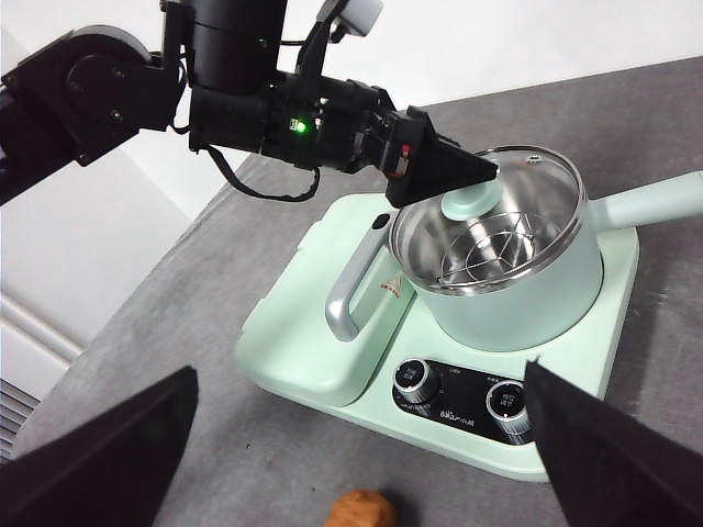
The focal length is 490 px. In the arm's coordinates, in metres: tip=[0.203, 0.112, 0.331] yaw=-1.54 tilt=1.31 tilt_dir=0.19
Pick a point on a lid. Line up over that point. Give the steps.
Lid: pixel (477, 255)
Where the gripper would land: below the image
Offset right in the image ≈ 0.011 m
Offset up in the image ≈ 0.232 m
Image right, in the arm's axes = (cos(yaw), sin(yaw)) = (cos(-1.54), sin(-1.54)) = (0.031, -1.000)
Image up, in the arm's axes = (-sin(yaw), cos(yaw)) = (1.000, 0.031)
Move = offset right * image right + offset up * image up = 0.011 * (0.031, -1.000) + 0.232 * (1.000, 0.031) = (0.232, -0.004) m
Target = tip + move = (0.203, 0.112) + (0.232, -0.004) = (0.435, 0.108) m
Length of the move = sqrt(0.232^2 + (-0.004)^2) = 0.232 m
Already lined up (within 0.02 m)? 0.232 >= 0.02, so no
